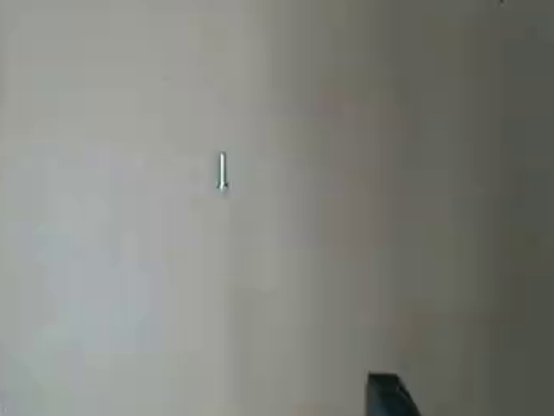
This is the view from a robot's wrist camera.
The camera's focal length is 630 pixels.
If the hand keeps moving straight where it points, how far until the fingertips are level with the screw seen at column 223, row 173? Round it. The approach-axis offset between the TCP and the screw seen at column 223, row 173 is 0.42 m.
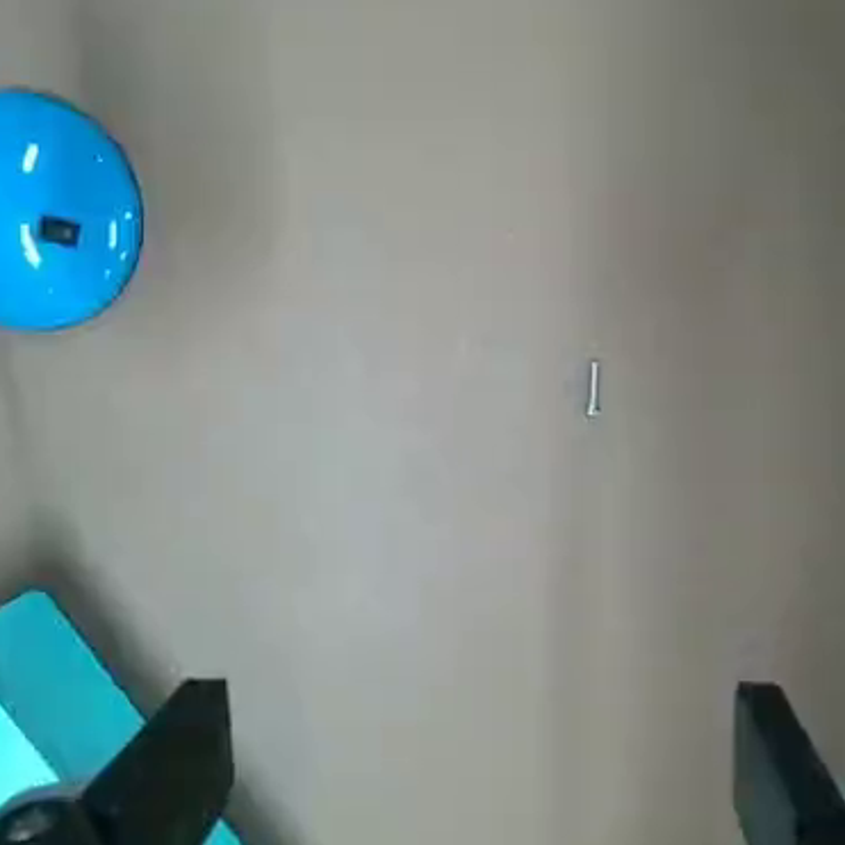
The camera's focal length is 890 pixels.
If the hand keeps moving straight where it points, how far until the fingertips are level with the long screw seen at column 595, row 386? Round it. The approach-axis offset between the TCP and the long screw seen at column 595, row 386 is 0.40 m.
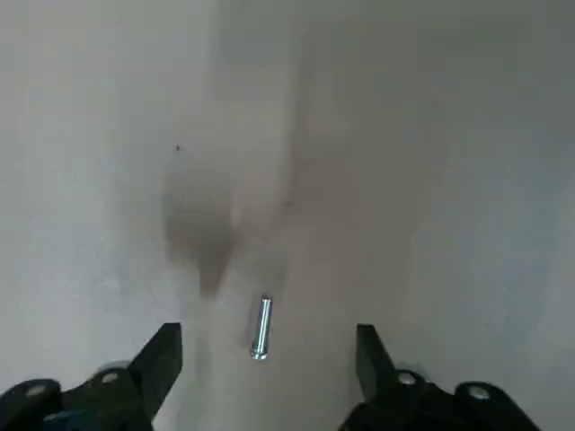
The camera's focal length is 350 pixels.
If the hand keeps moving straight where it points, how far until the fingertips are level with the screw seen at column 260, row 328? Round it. The approach-axis offset between the TCP and the screw seen at column 260, row 328 is 0.03 m.
